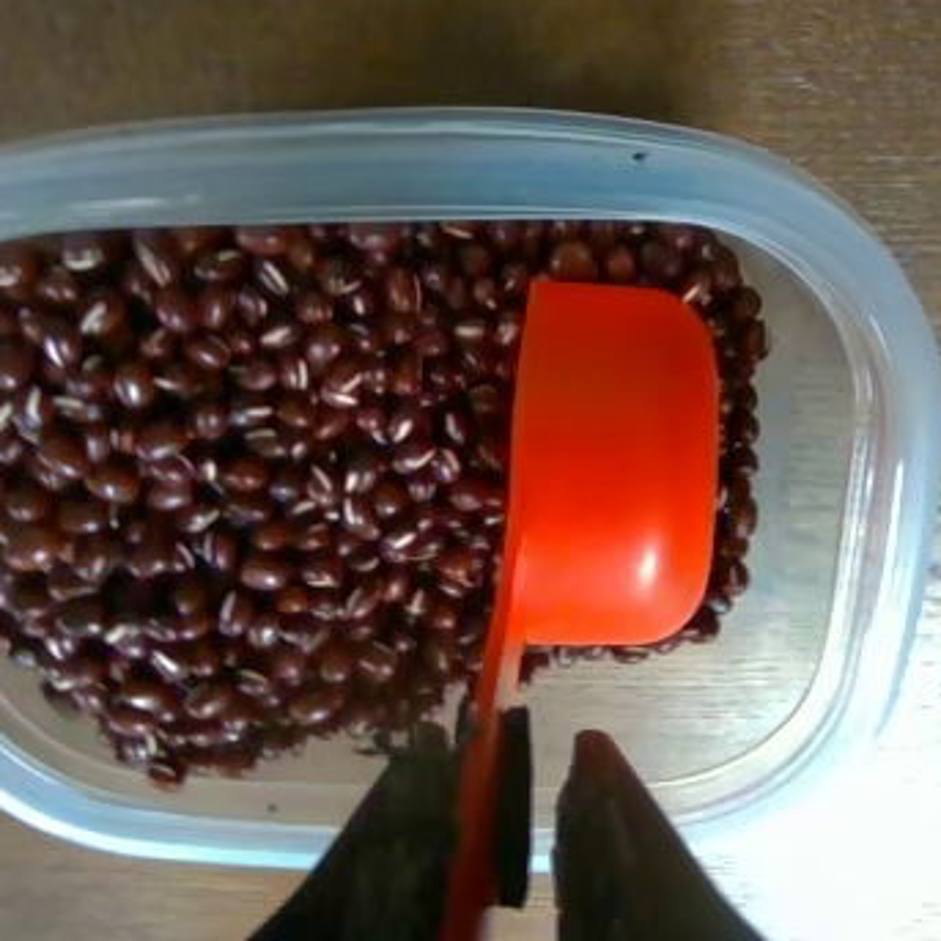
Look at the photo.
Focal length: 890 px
Prompt: Which side edge of the image, right or left, would the beans reach if pushed sideways along the longest route out?
Response: right

Prompt: To set a sponge in the same half of the image as the beans, should the robot put it in the right or left half?
Response: left

Prompt: Compared with panning left, does panning the camera right carry more or less chance of the tub near 854,281 blocking the middle of the view?
Response: more

